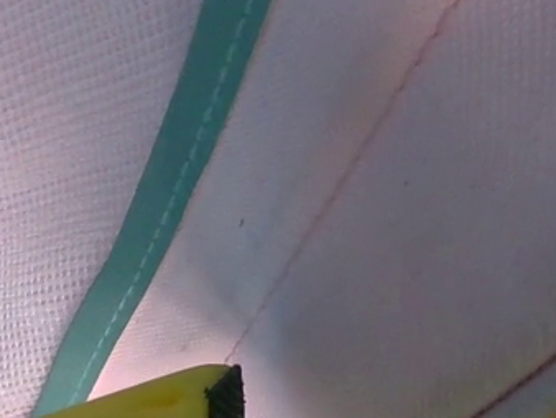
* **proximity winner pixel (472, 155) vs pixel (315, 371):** pixel (472, 155)
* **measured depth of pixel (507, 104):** 7 centimetres
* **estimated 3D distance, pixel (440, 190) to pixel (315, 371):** 4 centimetres
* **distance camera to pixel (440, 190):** 8 centimetres
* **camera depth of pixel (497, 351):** 8 centimetres
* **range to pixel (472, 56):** 7 centimetres
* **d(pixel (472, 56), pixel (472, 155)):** 1 centimetre
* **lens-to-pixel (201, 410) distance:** 8 centimetres
